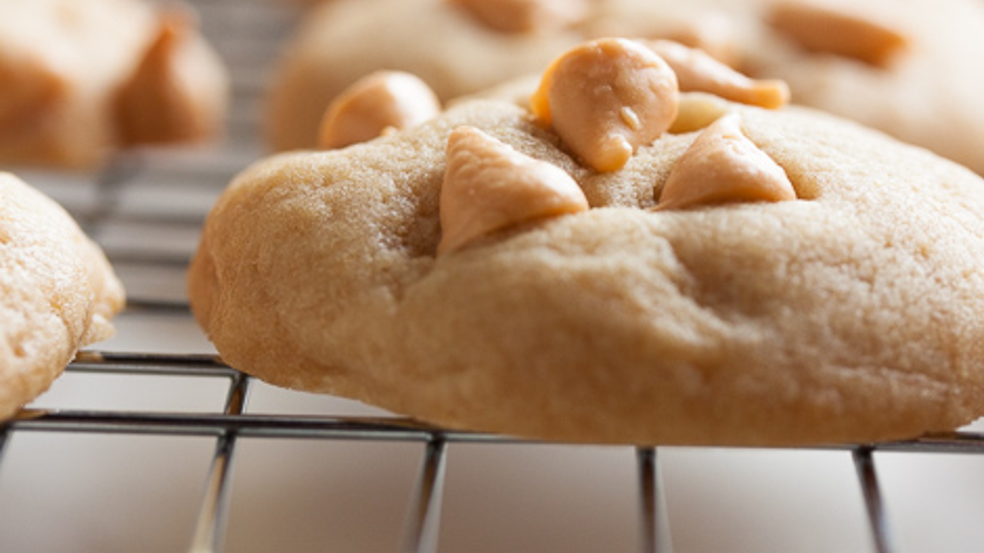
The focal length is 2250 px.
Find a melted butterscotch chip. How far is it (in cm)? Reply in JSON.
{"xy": [719, 76], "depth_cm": 16.4}
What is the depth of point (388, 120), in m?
0.162
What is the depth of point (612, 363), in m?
0.139
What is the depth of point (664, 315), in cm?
14.1
